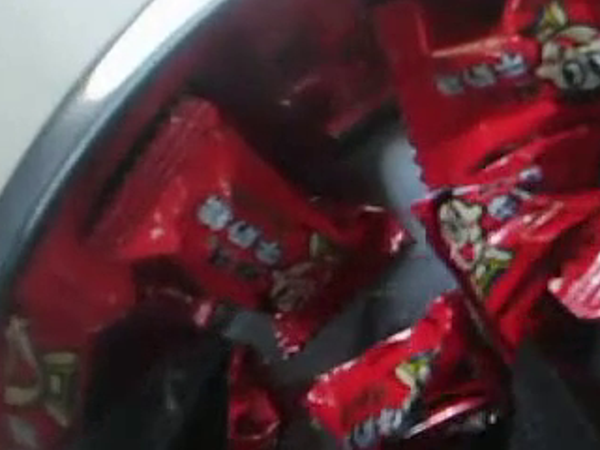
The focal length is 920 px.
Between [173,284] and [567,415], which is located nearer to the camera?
[567,415]

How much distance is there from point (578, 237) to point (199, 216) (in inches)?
2.08

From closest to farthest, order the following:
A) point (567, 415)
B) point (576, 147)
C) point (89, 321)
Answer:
point (567, 415)
point (576, 147)
point (89, 321)

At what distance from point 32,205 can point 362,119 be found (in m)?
0.050

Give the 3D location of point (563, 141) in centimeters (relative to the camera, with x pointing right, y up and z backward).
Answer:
(3.5, 1.1, -12.0)

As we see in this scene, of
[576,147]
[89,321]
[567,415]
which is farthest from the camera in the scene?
[89,321]

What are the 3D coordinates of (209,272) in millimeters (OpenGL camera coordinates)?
(-13, -7, -138)

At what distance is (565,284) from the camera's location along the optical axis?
0.388 feet

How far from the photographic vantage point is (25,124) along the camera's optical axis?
0.586ft

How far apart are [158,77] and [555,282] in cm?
6.0

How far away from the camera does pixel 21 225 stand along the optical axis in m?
0.132

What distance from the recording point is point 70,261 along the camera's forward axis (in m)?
0.137

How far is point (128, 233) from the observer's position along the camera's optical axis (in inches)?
5.35

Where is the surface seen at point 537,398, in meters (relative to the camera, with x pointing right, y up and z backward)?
(0.026, -0.019, -0.103)

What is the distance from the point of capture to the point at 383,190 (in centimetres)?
14.5

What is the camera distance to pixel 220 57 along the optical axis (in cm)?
12.7

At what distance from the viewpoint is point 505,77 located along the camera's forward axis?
120 mm

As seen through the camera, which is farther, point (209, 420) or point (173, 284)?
point (173, 284)

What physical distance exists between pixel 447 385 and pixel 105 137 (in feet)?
0.192

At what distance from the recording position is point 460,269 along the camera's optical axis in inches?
5.00

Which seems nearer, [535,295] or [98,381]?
[535,295]

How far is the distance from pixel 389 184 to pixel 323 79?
20 mm

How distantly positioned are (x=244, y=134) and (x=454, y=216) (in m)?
0.032
